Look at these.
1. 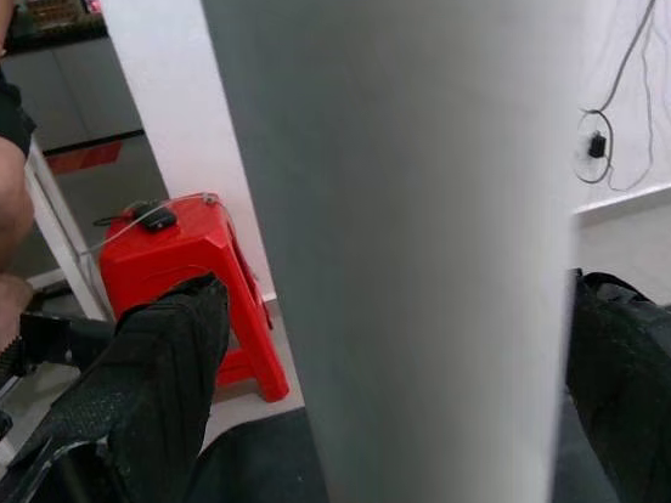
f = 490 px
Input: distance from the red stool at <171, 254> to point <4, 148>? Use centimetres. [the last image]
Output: 34.8 cm
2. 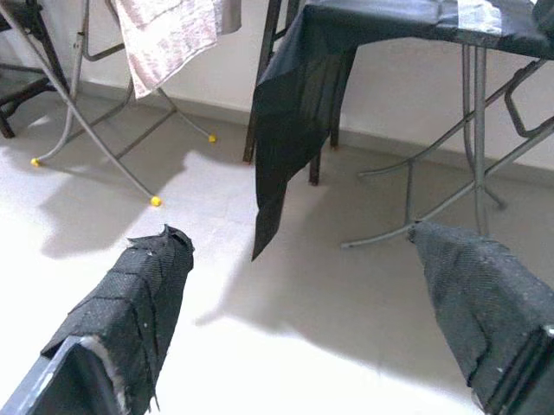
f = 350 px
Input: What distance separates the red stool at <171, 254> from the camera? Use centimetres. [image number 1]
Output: 99.2 cm
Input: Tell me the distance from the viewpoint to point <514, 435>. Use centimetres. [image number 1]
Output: 6.9 cm
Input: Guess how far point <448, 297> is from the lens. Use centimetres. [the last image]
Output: 8.3 cm
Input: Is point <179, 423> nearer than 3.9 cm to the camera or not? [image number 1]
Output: no
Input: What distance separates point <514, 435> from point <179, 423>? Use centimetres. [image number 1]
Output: 5.0 cm
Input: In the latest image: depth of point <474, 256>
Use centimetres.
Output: 7.8 cm
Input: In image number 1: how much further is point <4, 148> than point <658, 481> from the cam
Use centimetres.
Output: 85.5 cm
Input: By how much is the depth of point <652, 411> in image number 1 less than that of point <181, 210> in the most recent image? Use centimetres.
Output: 117.4 cm
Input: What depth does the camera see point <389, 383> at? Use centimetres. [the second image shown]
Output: 83.8 cm
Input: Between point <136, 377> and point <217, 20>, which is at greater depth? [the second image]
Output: point <217, 20>
